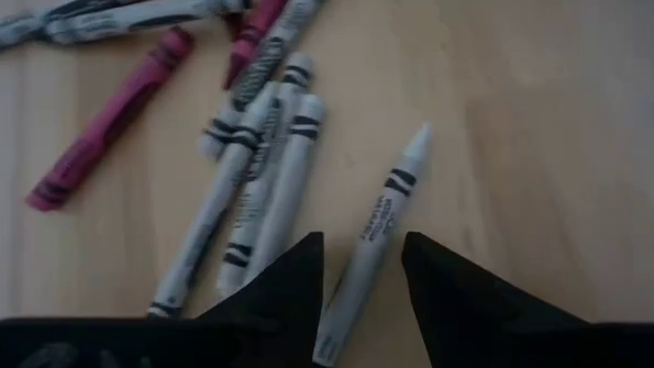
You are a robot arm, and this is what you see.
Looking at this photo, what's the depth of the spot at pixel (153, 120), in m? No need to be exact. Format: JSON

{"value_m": 0.13}

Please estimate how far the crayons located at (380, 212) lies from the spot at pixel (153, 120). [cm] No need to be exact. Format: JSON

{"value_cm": 9}

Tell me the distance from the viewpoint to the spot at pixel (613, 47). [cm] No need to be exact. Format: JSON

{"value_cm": 12}

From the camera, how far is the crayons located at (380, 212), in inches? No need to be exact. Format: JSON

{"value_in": 4}

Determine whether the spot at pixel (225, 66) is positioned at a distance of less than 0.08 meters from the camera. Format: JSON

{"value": false}

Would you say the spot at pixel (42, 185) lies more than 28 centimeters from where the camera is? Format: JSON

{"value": false}

